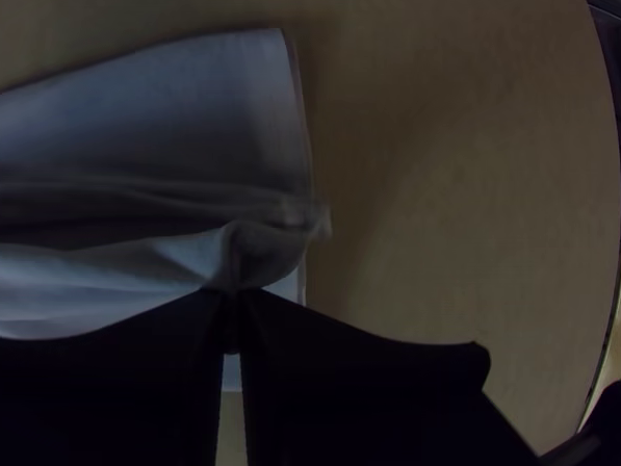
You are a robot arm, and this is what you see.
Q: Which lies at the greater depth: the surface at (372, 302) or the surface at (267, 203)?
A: surface at (372, 302)
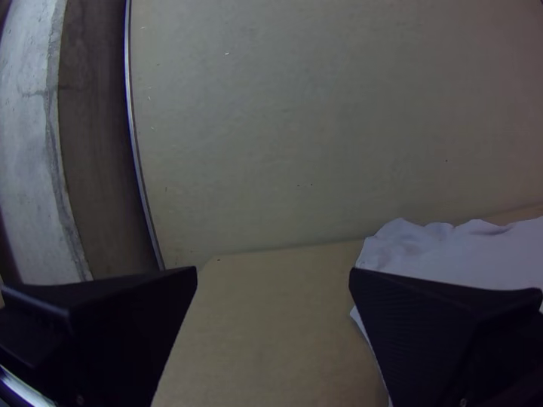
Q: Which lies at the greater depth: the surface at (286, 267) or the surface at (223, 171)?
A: surface at (223, 171)
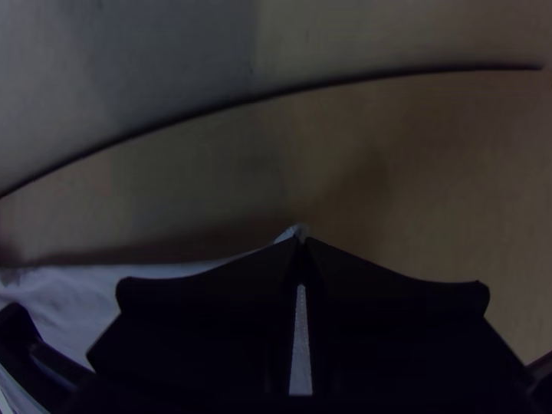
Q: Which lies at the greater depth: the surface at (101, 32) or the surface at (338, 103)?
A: surface at (338, 103)
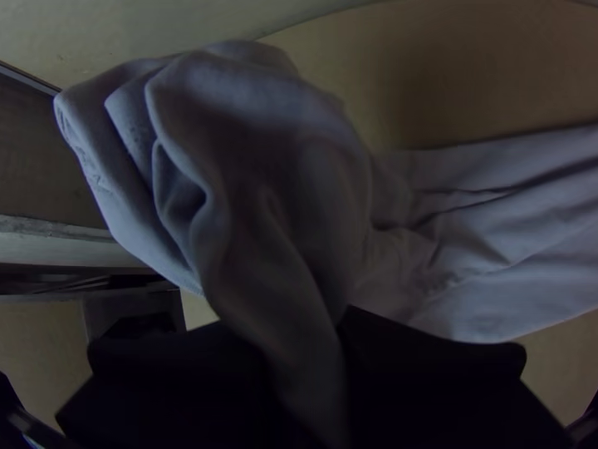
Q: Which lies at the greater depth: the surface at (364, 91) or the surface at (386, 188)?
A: surface at (364, 91)
